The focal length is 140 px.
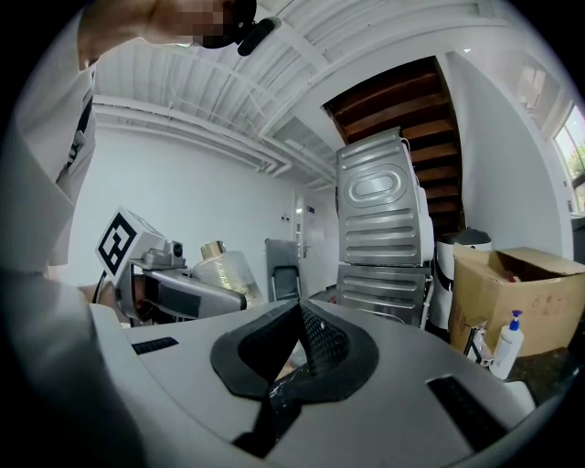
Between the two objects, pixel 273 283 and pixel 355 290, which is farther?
pixel 273 283

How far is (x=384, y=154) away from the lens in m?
0.684

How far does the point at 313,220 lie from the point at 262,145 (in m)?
1.691

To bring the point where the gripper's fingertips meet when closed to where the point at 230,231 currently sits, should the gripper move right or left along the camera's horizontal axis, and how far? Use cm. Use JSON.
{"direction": "left", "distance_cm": 87.8}

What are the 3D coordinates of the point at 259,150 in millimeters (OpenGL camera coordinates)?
(-524, 1117, -1680)

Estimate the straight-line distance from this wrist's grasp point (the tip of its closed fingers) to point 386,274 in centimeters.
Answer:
72.6

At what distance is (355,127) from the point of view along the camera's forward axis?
1261 millimetres

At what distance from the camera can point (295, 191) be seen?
8.691ft

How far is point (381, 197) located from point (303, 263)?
196.5cm

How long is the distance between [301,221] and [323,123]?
1.628m

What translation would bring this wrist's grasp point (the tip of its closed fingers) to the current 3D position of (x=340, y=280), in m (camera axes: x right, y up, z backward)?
(0.275, -0.247, -0.712)

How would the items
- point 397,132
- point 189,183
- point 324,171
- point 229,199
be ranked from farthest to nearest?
point 324,171, point 229,199, point 189,183, point 397,132

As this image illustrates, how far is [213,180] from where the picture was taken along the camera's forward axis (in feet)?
5.251

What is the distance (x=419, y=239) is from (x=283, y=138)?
1955mm

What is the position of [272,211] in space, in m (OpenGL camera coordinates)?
(-0.409, 0.344, -2.241)

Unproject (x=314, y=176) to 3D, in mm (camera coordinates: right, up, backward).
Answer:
(366, 1179, -2796)

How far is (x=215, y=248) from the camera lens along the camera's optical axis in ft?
0.482

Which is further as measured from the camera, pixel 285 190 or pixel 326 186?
pixel 326 186

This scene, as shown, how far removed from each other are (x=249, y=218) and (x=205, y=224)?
2.018 feet

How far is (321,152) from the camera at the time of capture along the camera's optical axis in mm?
2113

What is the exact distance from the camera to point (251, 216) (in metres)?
1.963

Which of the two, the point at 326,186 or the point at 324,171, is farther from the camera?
the point at 326,186

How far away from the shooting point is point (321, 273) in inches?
111.06

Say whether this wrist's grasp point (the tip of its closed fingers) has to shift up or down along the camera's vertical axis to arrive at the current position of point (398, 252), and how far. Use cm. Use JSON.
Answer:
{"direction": "down", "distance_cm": 5.0}

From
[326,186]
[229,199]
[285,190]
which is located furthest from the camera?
[326,186]

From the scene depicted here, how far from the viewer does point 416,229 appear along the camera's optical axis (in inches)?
21.72

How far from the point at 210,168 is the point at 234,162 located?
15.20 inches
